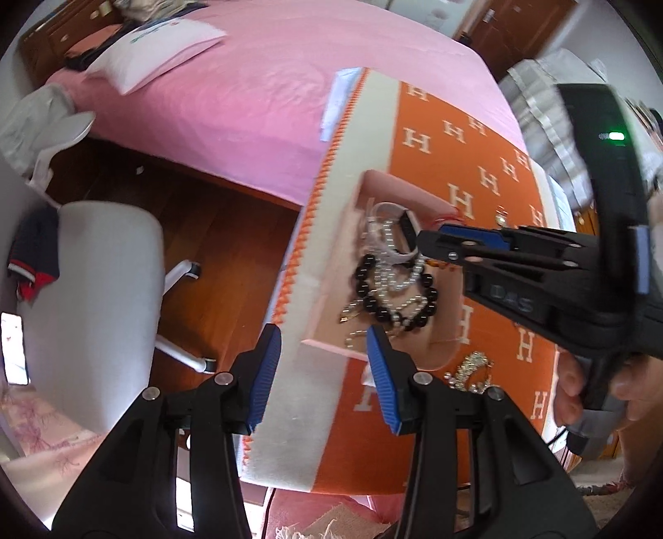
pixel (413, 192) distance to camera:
26 cm
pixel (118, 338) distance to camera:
34 cm
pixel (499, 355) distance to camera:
26 cm
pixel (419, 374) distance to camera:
8 cm
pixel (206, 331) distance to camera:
81 cm
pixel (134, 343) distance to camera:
35 cm
